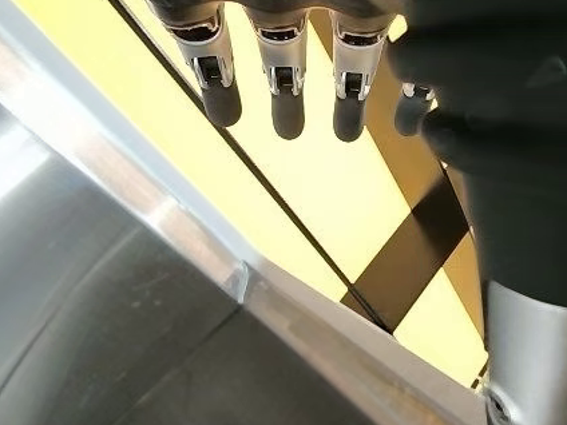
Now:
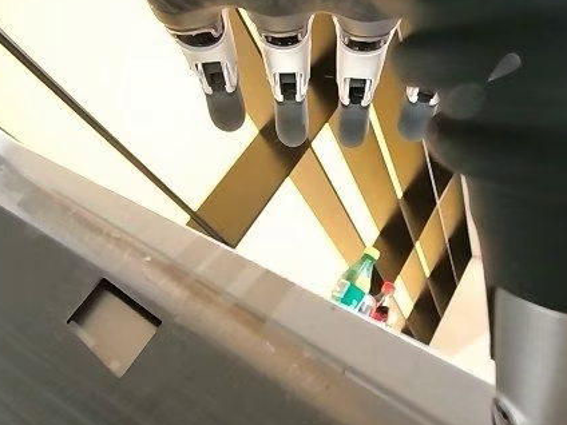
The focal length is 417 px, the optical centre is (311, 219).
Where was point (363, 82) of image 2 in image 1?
moved
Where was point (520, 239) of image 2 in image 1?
on the gripper
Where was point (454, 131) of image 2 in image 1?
on the gripper
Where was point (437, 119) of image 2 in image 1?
on the gripper
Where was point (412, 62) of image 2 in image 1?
on the gripper
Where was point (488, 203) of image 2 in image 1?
on the gripper
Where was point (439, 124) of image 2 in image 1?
on the gripper
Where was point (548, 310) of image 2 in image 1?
on the gripper
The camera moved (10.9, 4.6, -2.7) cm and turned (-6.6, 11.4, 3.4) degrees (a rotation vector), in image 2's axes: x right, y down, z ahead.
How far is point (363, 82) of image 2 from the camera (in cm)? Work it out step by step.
Same point in image 1: it moved, so can't triangulate
Depth ≈ 16.4 cm
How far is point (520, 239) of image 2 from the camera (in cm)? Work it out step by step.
Same point in image 1: it moves with the camera, so can't triangulate
Depth ≈ 6.3 cm
